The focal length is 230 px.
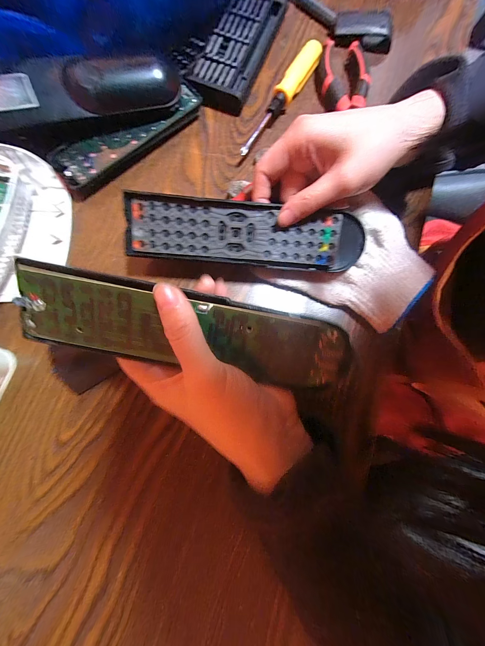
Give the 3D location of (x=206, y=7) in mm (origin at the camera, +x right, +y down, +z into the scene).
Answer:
(-37, -329, 245)

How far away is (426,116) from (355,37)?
0.206m

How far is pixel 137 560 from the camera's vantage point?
17.4 cm

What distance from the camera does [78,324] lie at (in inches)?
5.32

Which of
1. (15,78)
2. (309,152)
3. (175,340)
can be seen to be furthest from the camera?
(15,78)

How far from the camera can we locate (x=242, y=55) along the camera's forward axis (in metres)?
0.248

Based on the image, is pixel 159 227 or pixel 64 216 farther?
pixel 64 216

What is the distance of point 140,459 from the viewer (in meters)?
0.187

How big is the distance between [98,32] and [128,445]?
0.372 metres

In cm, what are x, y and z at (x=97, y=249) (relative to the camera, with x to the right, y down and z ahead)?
(-13.4, -6.8, 21.7)

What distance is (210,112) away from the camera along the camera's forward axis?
9.85 inches

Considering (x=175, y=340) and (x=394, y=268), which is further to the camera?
(x=394, y=268)

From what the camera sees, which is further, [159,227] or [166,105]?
[166,105]

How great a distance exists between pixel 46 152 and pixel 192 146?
134 mm

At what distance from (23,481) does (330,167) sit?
0.328m

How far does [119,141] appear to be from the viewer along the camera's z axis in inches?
8.82

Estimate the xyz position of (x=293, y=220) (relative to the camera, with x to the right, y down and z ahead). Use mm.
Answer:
(40, -81, 185)

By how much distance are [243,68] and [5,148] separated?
241 mm

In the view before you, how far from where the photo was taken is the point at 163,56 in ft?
0.800

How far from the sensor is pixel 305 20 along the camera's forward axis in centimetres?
27.8

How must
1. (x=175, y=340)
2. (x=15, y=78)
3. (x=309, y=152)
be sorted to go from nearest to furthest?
(x=175, y=340) → (x=309, y=152) → (x=15, y=78)

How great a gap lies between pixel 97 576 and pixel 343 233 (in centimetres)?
31.8

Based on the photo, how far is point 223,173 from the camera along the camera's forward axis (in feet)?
0.784
